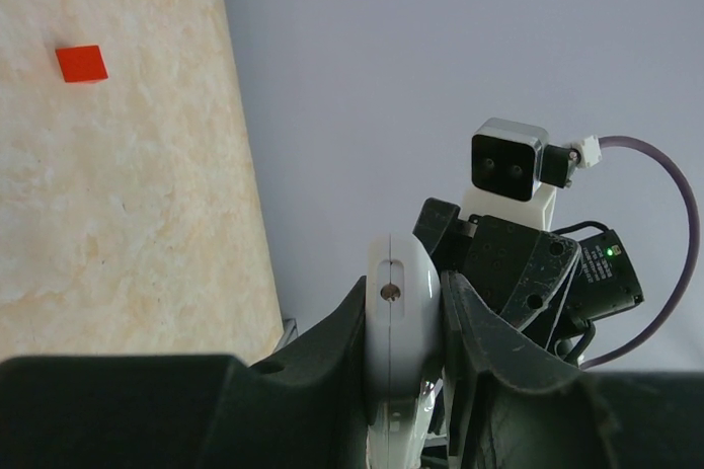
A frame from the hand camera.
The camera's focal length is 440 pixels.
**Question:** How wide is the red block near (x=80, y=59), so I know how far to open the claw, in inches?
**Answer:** roughly 1.3 inches

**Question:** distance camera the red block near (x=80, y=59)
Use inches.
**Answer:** I'd estimate 13.4 inches.

